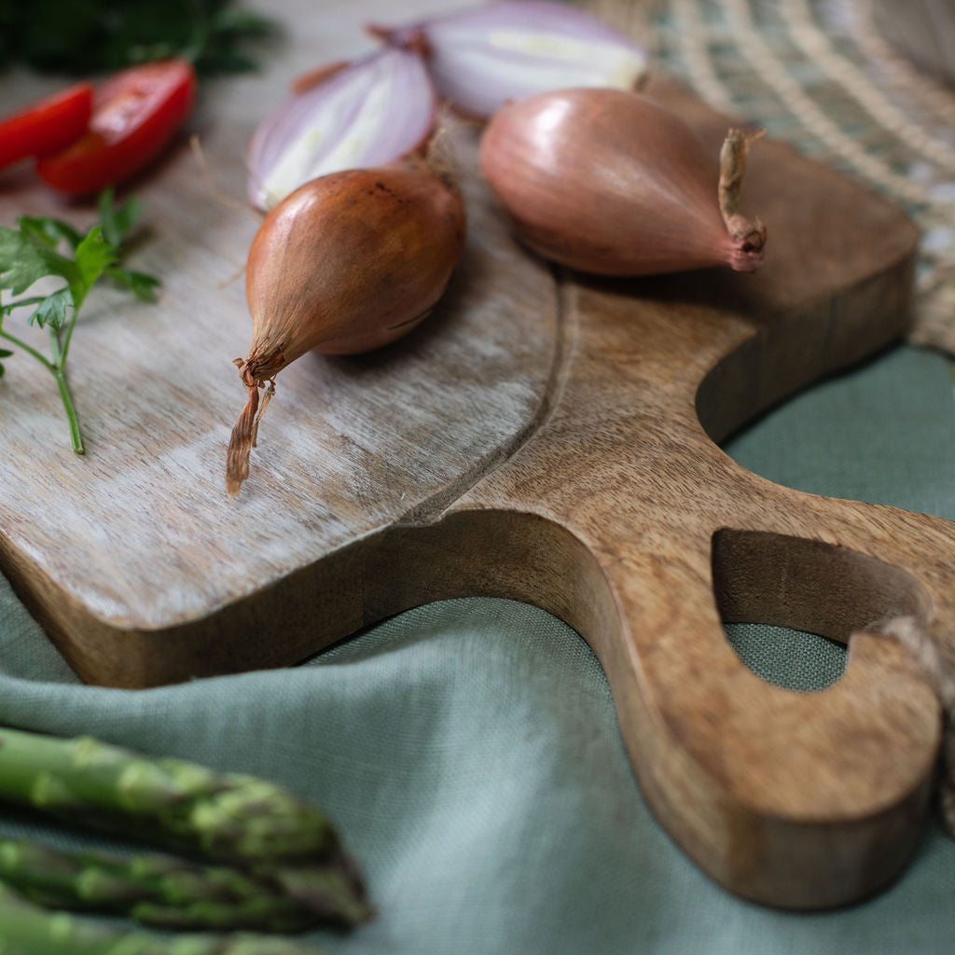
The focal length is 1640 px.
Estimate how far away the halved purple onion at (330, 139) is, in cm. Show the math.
Edge pixels: (248, 162), (433, 89)
True size ≈ 4.1 cm
Size in pixels = sqrt((433 - 248)^2 + (162 - 89)^2) = 199 px
Depth = focal length * true size / size in pixels = 1640 * 4.1 / 199 = 33.8 cm
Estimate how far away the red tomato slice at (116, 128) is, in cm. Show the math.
Edge pixels: (177, 59), (67, 195)
True size ≈ 3.8 cm
Size in pixels = sqrt((177 - 67)^2 + (195 - 59)^2) = 175 px
Depth = focal length * true size / size in pixels = 1640 * 3.8 / 175 = 35.6 cm
